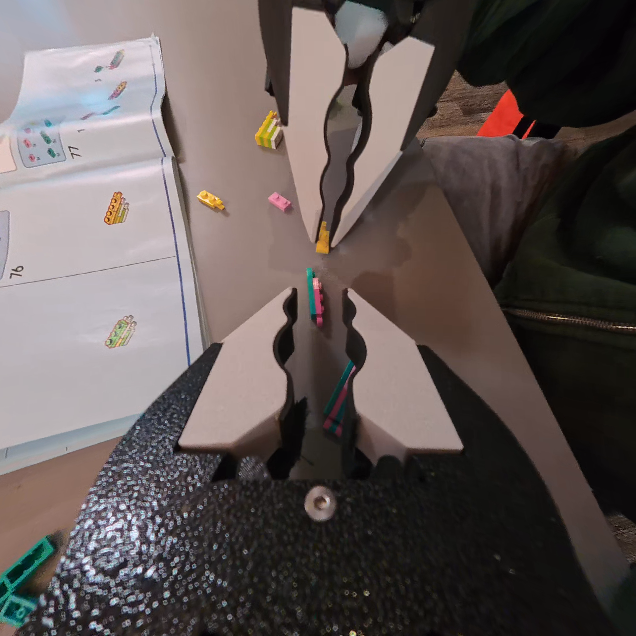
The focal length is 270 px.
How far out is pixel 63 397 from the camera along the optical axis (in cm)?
13.0

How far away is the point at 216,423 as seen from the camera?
0.223ft

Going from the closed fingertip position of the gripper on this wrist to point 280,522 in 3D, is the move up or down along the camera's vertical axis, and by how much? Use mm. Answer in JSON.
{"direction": "down", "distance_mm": 51}

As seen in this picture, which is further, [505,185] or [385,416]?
[505,185]

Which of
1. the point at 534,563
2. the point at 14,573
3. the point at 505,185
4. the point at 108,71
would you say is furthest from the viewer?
the point at 505,185

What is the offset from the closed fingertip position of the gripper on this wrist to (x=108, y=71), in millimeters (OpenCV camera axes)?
(-203, -224, 106)

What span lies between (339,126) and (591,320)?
0.242m

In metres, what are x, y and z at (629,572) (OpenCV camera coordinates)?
(0.139, 0.114, 0.119)

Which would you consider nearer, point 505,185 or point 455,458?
point 455,458

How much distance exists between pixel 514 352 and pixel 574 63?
0.243 m

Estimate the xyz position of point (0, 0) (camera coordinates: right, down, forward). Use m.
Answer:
(-0.366, -0.366, 0.308)

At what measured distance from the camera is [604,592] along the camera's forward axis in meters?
0.116

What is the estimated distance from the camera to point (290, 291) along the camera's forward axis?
0.127m

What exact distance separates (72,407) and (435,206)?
0.828 ft

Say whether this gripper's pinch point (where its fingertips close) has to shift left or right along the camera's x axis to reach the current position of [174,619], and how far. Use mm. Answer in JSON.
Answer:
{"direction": "left", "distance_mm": 20}

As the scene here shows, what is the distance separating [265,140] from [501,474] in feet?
0.827

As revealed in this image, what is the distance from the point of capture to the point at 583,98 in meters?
0.225

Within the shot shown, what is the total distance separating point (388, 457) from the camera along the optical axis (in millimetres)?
60

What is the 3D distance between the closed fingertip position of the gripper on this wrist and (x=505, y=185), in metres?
0.312

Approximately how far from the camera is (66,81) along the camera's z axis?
25.1 centimetres

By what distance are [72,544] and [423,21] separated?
0.202m

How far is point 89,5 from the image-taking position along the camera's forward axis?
0.305 m

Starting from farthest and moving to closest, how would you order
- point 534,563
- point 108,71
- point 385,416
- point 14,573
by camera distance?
point 108,71 > point 14,573 > point 385,416 > point 534,563

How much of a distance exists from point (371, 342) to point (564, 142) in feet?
1.384

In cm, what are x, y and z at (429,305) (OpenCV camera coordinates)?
(7.0, -0.8, 16.9)

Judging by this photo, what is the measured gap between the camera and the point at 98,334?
0.148m

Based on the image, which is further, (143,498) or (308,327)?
(308,327)
